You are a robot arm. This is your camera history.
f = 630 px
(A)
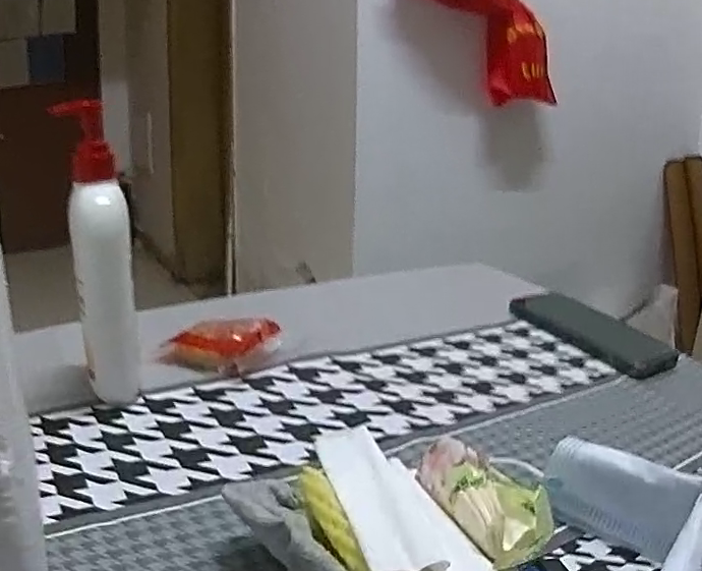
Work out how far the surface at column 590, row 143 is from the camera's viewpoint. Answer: 188 centimeters
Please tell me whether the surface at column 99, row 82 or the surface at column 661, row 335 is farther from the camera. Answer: the surface at column 99, row 82
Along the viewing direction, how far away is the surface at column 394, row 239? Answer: 161 centimeters
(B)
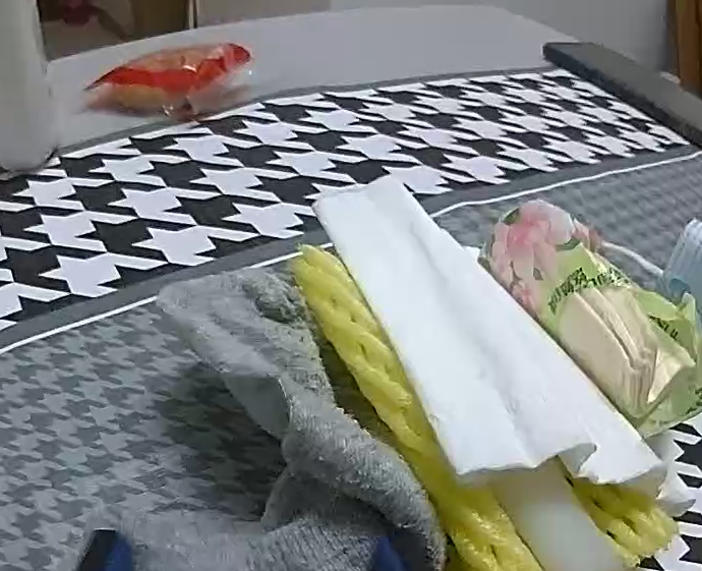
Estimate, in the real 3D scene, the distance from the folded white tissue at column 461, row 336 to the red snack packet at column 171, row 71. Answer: 23 centimeters
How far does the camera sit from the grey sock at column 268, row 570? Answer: 12 centimeters
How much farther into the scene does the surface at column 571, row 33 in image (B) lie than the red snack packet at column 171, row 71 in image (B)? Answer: 142 centimeters
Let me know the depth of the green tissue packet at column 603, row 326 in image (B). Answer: 15 centimeters
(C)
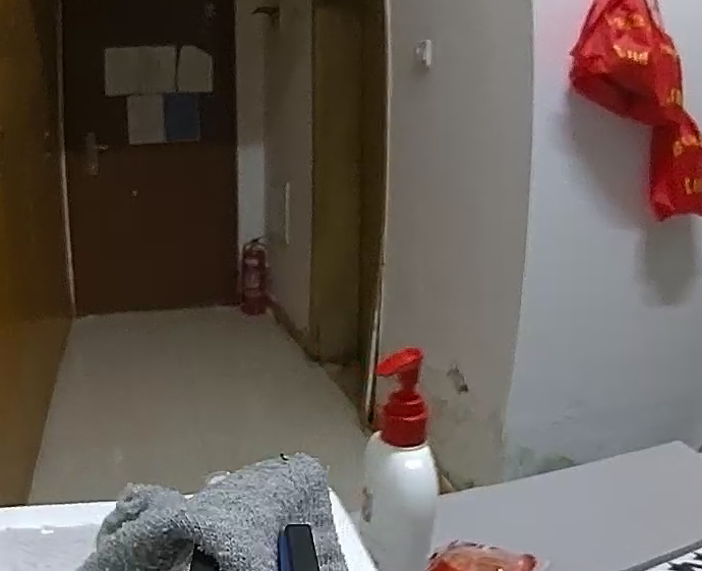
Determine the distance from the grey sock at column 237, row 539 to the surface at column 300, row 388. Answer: 266 centimeters
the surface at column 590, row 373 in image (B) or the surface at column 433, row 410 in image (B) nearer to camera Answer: the surface at column 433, row 410 in image (B)
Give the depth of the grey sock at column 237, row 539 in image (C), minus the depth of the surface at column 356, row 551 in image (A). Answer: -14 centimeters
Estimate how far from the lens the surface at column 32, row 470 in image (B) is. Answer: 14 centimeters
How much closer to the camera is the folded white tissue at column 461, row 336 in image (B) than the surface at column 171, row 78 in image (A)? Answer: 255 centimeters
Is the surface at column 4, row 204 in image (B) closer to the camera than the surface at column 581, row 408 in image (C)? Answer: yes
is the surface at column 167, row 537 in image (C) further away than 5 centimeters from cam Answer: yes
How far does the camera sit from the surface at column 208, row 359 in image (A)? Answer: 45 centimeters
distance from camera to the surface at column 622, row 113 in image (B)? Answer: 39 centimeters
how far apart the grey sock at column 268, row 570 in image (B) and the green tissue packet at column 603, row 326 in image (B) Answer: 10 centimeters
